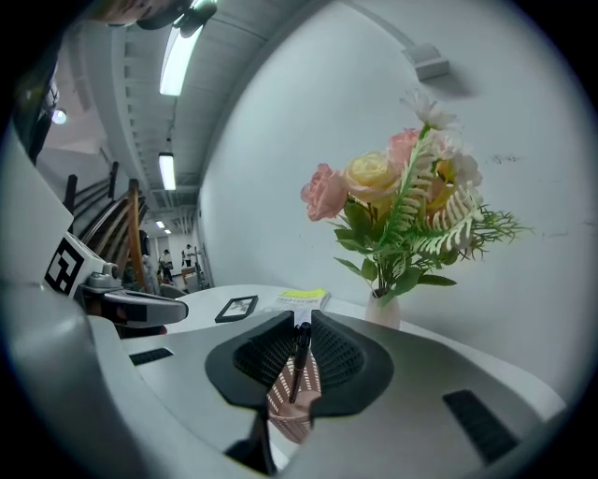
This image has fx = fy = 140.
The spot at (x=260, y=309) is how far from the camera?
Answer:
41.3 cm
What is the distance between the spot at (x=245, y=228) and the spot at (x=260, y=309), measured point to point?
Answer:
63.7 cm
The spot at (x=362, y=239) to the spot at (x=176, y=227), how far?
Answer:
526.7 cm
I want the depth gap: how far behind the spot at (x=247, y=132) is the spot at (x=196, y=172)?
Answer:
170.9 cm
